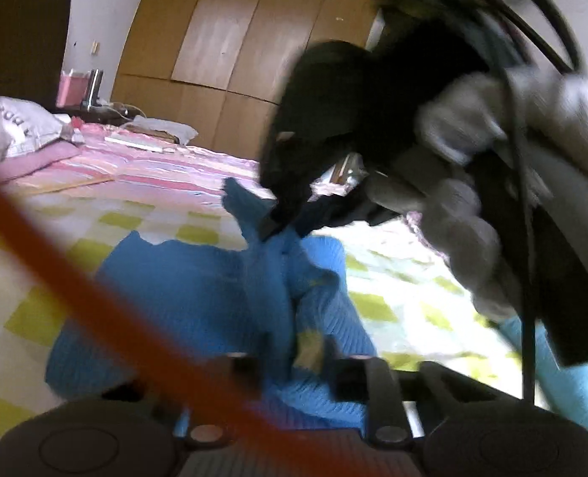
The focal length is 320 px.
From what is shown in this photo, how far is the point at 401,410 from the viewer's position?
6.4cm

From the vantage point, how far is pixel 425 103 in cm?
10.7

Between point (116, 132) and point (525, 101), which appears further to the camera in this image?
point (116, 132)

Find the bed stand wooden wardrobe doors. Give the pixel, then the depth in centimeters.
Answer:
(228, 43), 182.9 centimeters

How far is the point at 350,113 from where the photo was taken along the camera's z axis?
0.13 m

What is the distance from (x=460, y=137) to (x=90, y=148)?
0.94 m

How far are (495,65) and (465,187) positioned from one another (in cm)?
4.7

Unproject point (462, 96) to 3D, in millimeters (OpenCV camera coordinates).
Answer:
(55, -49, 87)

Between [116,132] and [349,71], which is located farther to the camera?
[116,132]

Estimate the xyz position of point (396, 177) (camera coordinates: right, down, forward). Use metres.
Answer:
(0.045, -0.028, 0.134)

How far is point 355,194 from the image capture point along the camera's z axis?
19.4 centimetres

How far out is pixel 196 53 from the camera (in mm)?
1817

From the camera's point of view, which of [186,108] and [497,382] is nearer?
[497,382]

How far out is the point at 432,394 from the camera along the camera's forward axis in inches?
2.74

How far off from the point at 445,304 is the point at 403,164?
0.40 metres

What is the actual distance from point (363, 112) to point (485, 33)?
65 millimetres

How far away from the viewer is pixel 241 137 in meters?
2.12

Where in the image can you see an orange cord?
[63, 279]

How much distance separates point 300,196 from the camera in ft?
0.59

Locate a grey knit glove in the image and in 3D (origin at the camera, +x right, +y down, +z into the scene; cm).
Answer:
(460, 224), at (5.4, -0.6, 9.3)
